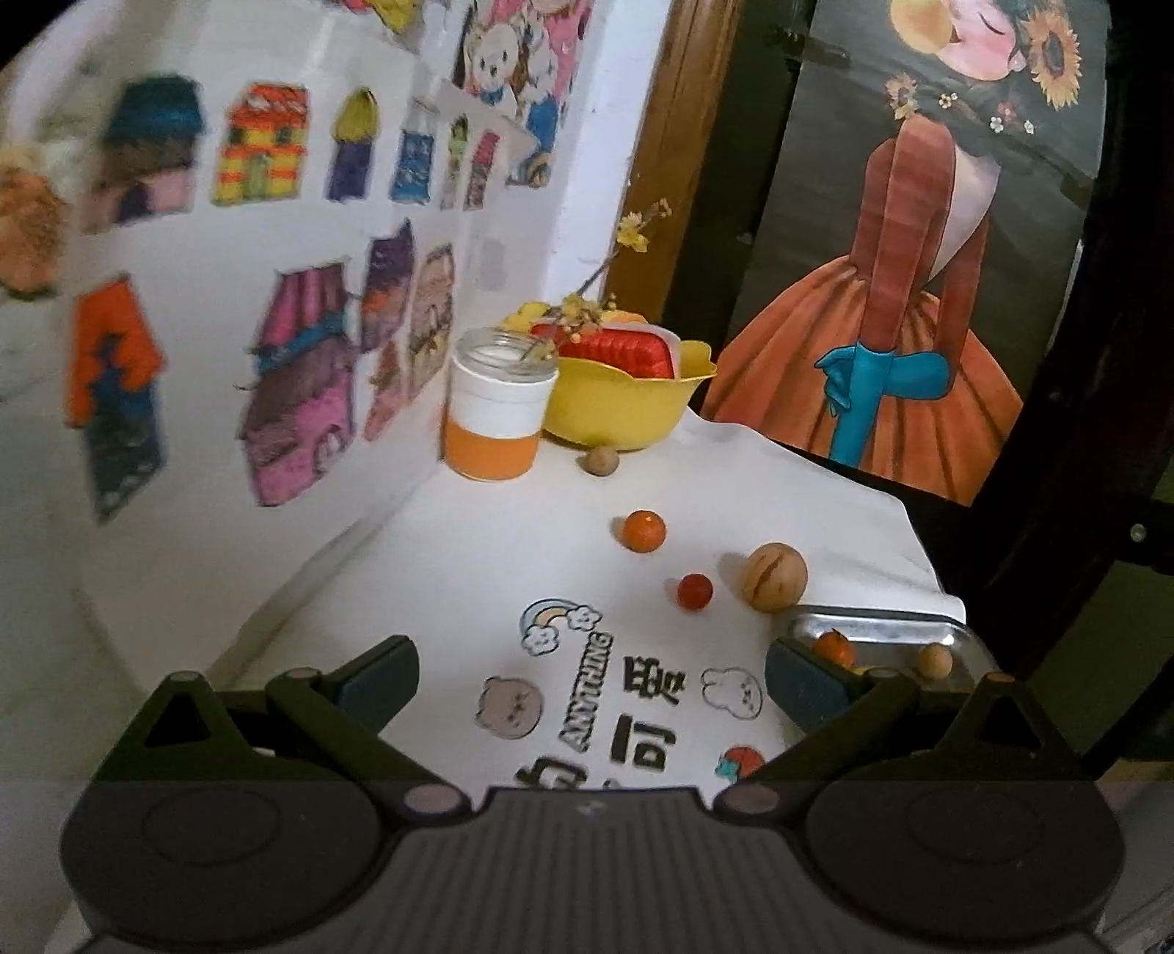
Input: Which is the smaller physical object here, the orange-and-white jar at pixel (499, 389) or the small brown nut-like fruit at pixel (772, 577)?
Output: small brown nut-like fruit
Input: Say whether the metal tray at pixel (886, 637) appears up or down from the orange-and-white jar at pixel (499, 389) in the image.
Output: down
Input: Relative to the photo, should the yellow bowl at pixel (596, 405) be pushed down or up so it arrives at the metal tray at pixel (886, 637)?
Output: down
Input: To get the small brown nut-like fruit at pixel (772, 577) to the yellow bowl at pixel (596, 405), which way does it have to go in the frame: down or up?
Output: up
